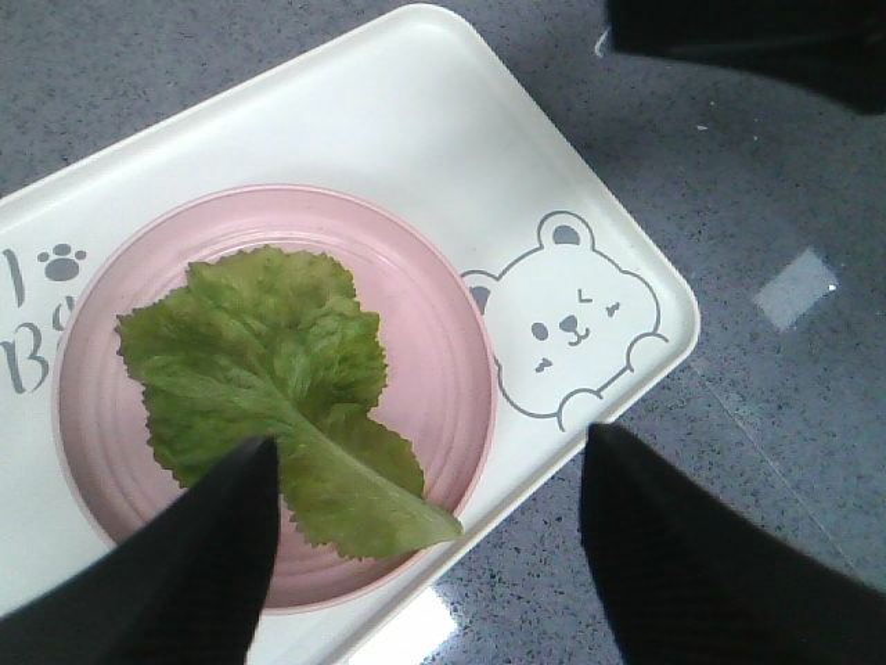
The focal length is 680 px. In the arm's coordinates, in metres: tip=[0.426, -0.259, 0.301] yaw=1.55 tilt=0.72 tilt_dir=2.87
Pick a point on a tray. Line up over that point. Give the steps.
Tray: pixel (404, 117)
Spot straight below the gripper: (320, 508)
Offset right in the image ≈ 0.040 m
Offset up in the image ≈ 0.222 m
Image right, in the arm's axes = (cos(yaw), sin(yaw)) = (cos(1.55), sin(1.55)) = (0.021, 1.000)
Image up, in the arm's axes = (-sin(yaw), cos(yaw)) = (-1.000, 0.021)
Move = offset right × image right + offset up × image up = 0.040 × (0.021, 1.000) + 0.222 × (-1.000, 0.021) = (-0.221, 0.045) m
Goal = tip + move = (0.426, -0.259) + (-0.221, 0.045) = (0.205, -0.214) m
Length of the move = √((-0.221)² + 0.045²) = 0.226 m
Lined up before moving (within 0.02 m)? 0.226 ≥ 0.02, so no
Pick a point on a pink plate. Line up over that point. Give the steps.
Pink plate: pixel (438, 401)
Spot straight below the gripper: (320, 508)
Offset right in the image ≈ 0.059 m
Offset up in the image ≈ 0.053 m
Image right, in the arm's axes = (cos(yaw), sin(yaw)) = (cos(1.55), sin(1.55)) = (0.021, 1.000)
Image up, in the arm's axes = (-sin(yaw), cos(yaw)) = (-1.000, 0.021)
Move = offset right × image right + offset up × image up = 0.059 × (0.021, 1.000) + 0.053 × (-1.000, 0.021) = (-0.052, 0.060) m
Goal = tip + move = (0.426, -0.259) + (-0.052, 0.060) = (0.374, -0.199) m
Length of the move = √((-0.052)² + 0.060²) = 0.079 m
Lined up before moving (within 0.02 m)? 0.079 ≥ 0.02, so no
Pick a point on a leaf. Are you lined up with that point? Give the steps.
Leaf: pixel (259, 349)
Spot straight below the gripper: (320, 508)
Offset right in the image ≈ -0.031 m
Offset up in the image ≈ 0.070 m
Image right, in the arm's axes = (cos(yaw), sin(yaw)) = (cos(1.55), sin(1.55)) = (0.021, 1.000)
Image up, in the arm's axes = (-sin(yaw), cos(yaw)) = (-1.000, 0.021)
Move = offset right × image right + offset up × image up = -0.031 × (0.021, 1.000) + 0.070 × (-1.000, 0.021) = (-0.071, -0.030) m
Goal = tip + move = (0.426, -0.259) + (-0.071, -0.030) = (0.355, -0.289) m
Length of the move = √((-0.071)² + (-0.030)²) = 0.077 m
Lined up (within 0.02 m)? 0.077 ≥ 0.02, so no
